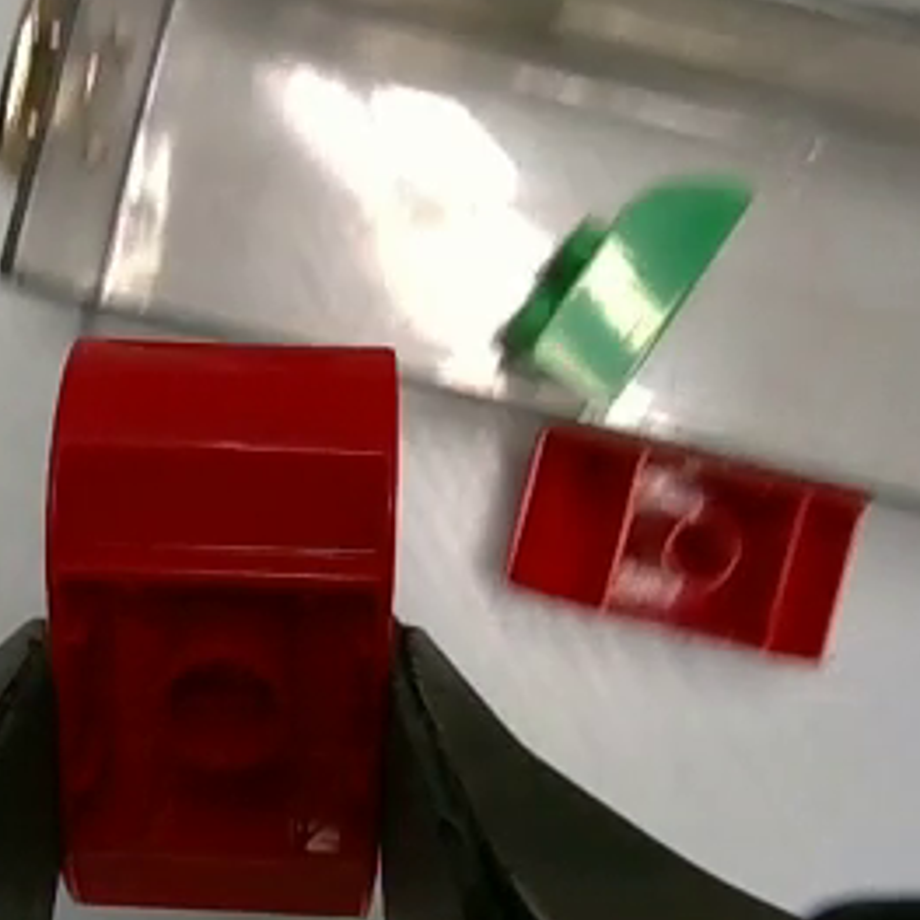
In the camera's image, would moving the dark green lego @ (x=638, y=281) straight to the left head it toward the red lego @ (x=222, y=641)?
Yes

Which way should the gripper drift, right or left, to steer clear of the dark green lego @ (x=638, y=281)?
Left

